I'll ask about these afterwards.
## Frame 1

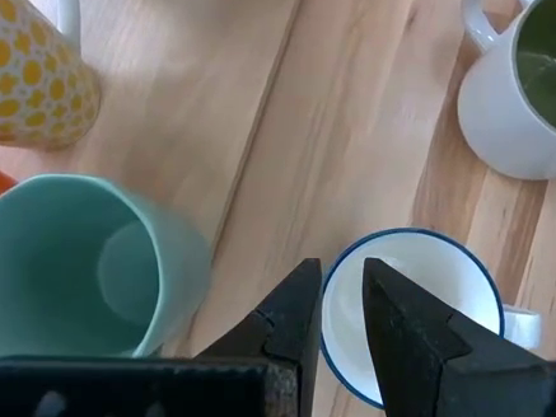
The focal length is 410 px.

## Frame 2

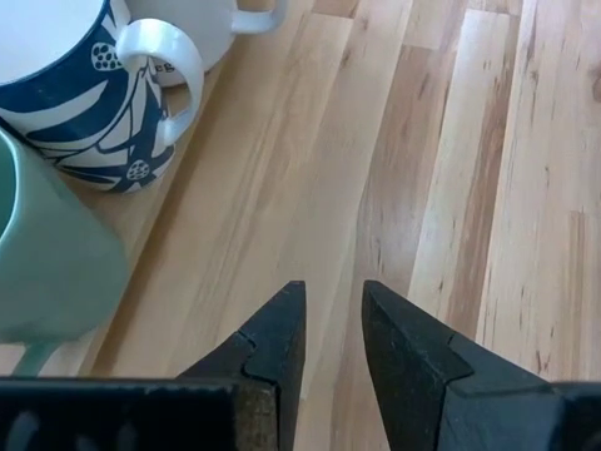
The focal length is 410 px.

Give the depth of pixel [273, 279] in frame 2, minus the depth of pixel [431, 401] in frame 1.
20.4 cm
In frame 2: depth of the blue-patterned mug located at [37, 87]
15.2 cm
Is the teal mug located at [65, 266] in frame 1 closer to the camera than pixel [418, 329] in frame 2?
nope
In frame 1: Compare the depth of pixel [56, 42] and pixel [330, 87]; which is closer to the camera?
pixel [56, 42]
